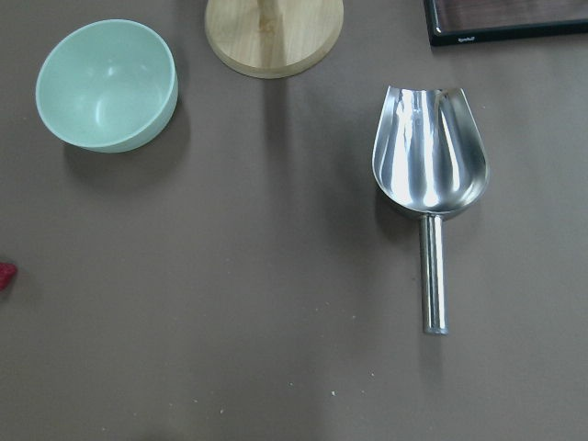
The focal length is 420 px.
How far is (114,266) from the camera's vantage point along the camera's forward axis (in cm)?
40.7

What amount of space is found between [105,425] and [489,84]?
0.479 m

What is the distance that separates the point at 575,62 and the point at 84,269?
1.709ft

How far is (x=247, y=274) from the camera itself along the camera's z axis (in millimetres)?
394

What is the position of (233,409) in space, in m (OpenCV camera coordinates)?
(-0.053, 0.163, 0.365)

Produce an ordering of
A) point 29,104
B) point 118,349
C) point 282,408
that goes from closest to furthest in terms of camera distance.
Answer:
point 282,408, point 118,349, point 29,104

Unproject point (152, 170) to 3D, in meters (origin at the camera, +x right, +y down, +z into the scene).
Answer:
(-0.143, -0.049, 0.429)

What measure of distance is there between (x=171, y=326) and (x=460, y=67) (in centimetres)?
37.8

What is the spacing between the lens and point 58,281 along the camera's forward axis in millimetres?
408

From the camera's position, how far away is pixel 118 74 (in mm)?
441

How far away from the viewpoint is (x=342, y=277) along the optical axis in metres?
0.386

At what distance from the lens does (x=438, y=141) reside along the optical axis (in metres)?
0.384

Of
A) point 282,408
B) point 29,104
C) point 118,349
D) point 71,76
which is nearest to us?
point 282,408

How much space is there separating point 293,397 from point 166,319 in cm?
13.4

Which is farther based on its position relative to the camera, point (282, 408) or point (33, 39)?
point (33, 39)

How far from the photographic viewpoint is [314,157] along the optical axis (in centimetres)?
41.7

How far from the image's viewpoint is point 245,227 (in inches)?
15.96

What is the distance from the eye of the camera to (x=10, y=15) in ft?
1.631

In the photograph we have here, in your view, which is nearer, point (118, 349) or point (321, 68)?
point (118, 349)

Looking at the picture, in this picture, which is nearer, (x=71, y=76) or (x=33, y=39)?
(x=71, y=76)

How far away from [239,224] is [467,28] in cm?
30.0

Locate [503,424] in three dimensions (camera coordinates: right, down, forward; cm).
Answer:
(16.9, 16.7, 34.4)

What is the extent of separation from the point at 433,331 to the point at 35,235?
1.254 feet
